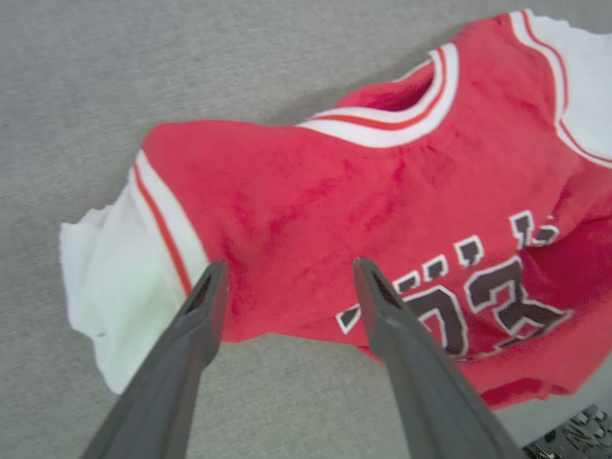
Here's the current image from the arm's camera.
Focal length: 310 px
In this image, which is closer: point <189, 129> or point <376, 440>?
Point <189, 129>
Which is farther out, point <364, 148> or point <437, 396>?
Point <364, 148>
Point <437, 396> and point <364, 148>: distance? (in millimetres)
About 119 mm
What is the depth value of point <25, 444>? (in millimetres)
About 163 mm
